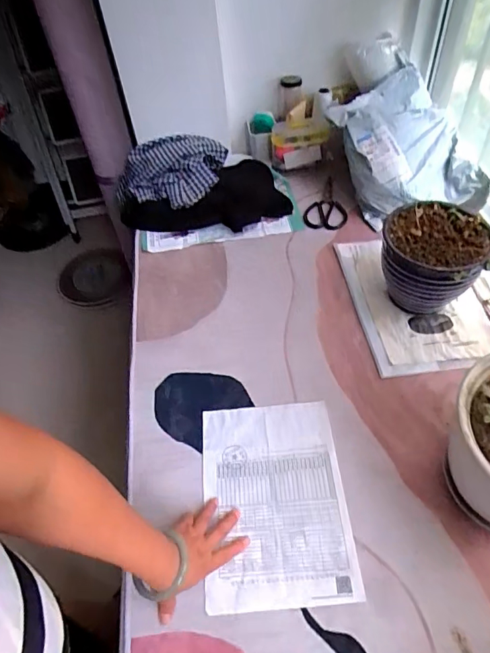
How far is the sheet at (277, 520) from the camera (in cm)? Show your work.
Endpoints: (283, 405), (283, 609)
Actual span ~ 30.6 cm
Span in pixels = 609 - 405 = 204 px
Focal length ~ 460 px
Depth = focal length * actual span / span in pixels = 460 * 30.6 / 204 = 69.0 cm
